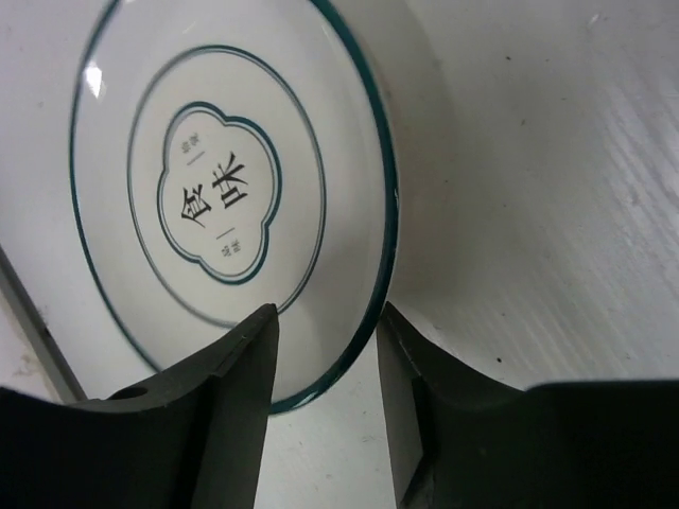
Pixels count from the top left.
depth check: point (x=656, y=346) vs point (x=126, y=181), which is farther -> point (x=126, y=181)
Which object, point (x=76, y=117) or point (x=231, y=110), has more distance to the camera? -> point (x=76, y=117)
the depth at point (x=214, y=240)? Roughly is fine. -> approx. 0.19m
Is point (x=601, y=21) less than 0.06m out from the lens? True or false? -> false
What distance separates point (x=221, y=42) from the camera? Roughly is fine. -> approx. 0.16m
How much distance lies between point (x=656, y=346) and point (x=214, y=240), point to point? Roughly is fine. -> approx. 0.17m
